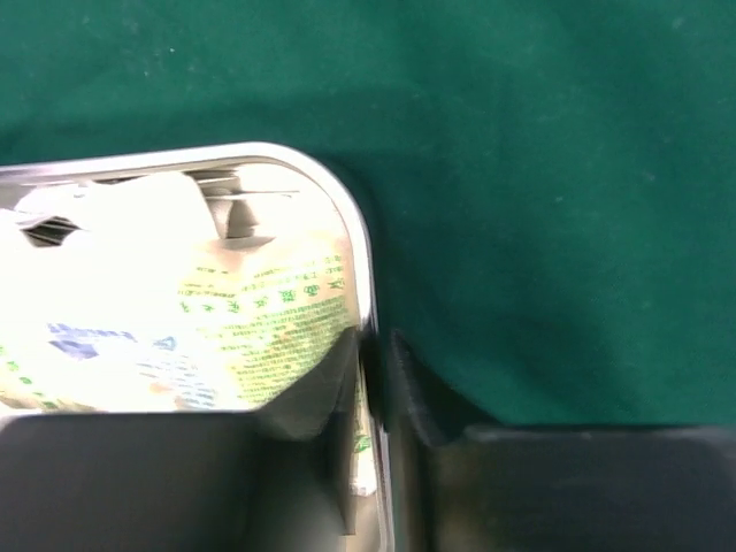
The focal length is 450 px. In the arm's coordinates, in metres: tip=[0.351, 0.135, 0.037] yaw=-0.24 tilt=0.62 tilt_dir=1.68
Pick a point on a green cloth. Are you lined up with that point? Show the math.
Green cloth: pixel (537, 148)
Going straight down, the gripper lands at: (372, 337)
Gap right in the image: about 0.047 m
Gap up in the image: about 0.060 m
Image right, in the arm's axes = (cos(yaw), sin(yaw)) = (cos(-0.24), sin(-0.24)) = (0.971, -0.238)
Image up, in the arm's axes = (-sin(yaw), cos(yaw)) = (0.238, 0.971)
Move = gap right * image right + gap up * image up = 0.047 * (0.971, -0.238) + 0.060 * (0.238, 0.971) = (0.060, 0.047) m
Goal = tip + move = (0.351, 0.135) + (0.060, 0.047) = (0.411, 0.182) m
Length of the move = sqrt(0.060^2 + 0.047^2) = 0.076 m
Lined up (within 0.02 m)? 0.076 >= 0.02, so no
